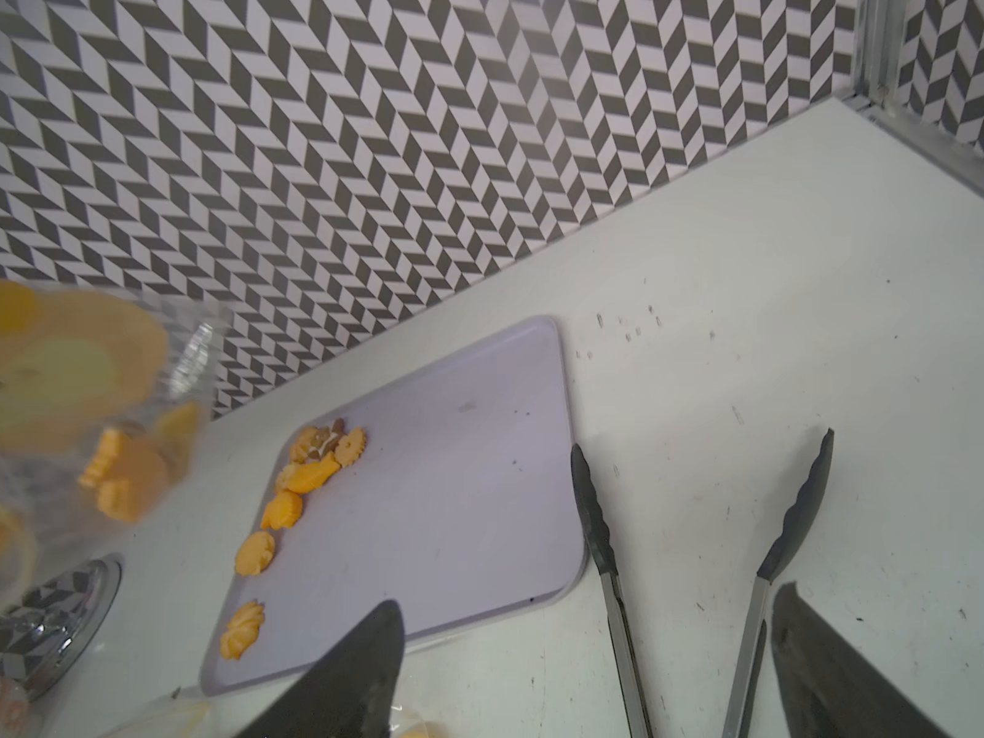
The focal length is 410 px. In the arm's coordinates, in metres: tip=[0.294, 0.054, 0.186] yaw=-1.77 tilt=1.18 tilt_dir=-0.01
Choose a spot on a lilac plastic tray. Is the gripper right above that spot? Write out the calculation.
Lilac plastic tray: at (444, 526)
Where the gripper would land: (694, 683)
Gap right in the picture ≈ -0.181 m
Gap up in the picture ≈ 0.104 m
Picture right, in the arm's axes = (cos(yaw), sin(yaw)) = (cos(-1.77), sin(-1.77)) = (-0.198, -0.980)
Picture up, in the arm's axes = (-sin(yaw), cos(yaw)) = (0.980, -0.198)
Move = gap right × picture right + gap up × picture up = -0.181 × (-0.198, -0.980) + 0.104 × (0.980, -0.198) = (0.138, 0.157) m
Target = tip + move = (0.294, 0.054) + (0.138, 0.157) = (0.432, 0.211) m
Length of the move = √(0.138² + 0.157²) = 0.209 m
Lined up (within 0.02 m)? 0.209 ≥ 0.02, so no
